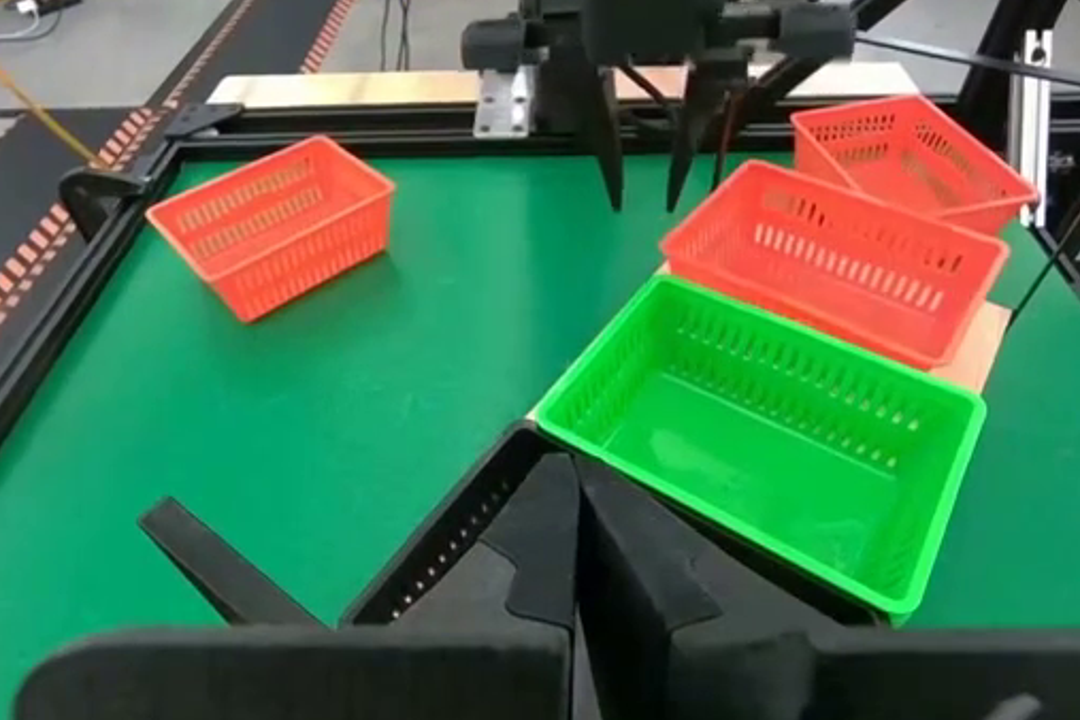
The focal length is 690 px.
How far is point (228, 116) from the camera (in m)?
0.677
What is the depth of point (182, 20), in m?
3.021
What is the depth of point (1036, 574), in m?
0.344
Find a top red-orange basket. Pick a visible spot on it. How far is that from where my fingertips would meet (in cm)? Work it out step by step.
Where the fingertips would meet: pixel (579, 496), depth ~ 11.0 cm
Top red-orange basket: pixel (889, 148), depth ~ 58.6 cm
Forward = object depth - fingertip depth = 58.6 - 11.0 = 47.6 cm
Right of the fingertips ~ 31.0 cm
Down from the fingertips ~ -21.4 cm
Total distance = sqrt(forward**2 + right**2 + down**2) = sqrt(47.6**2 + 31.0**2 + (-21.4)**2) = 60.7 cm
